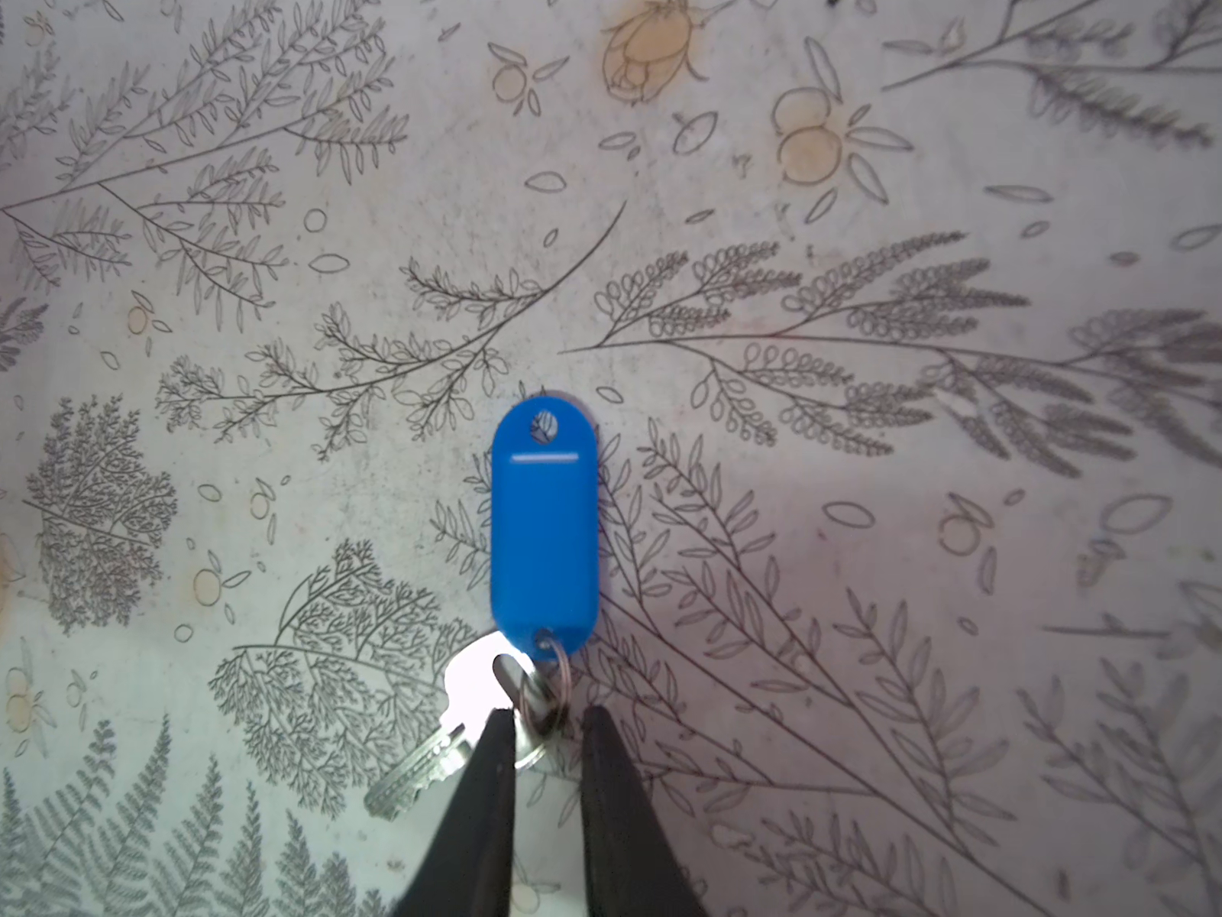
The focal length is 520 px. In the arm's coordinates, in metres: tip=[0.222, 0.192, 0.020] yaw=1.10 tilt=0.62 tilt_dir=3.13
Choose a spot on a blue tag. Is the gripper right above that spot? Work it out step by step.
Blue tag: pixel (544, 475)
Going straight down, the gripper lands at: (557, 718)
Error right in the picture ≈ -0.001 m
Error up in the picture ≈ 0.046 m
Picture right, in the arm's axes = (cos(yaw), sin(yaw)) = (cos(1.10), sin(1.10)) = (0.454, 0.891)
Picture up, in the arm's axes = (-sin(yaw), cos(yaw)) = (-0.891, 0.454)
Move = error right × picture right + error up × picture up = -0.001 × (0.454, 0.891) + 0.046 × (-0.891, 0.454) = (-0.041, 0.020) m
Goal = tip + move = (0.222, 0.192) + (-0.041, 0.020) = (0.181, 0.212) m
Distance to move = √((-0.041)² + 0.020²) = 0.046 m
Lined up (within 0.02 m)? 0.046 ≥ 0.02, so no
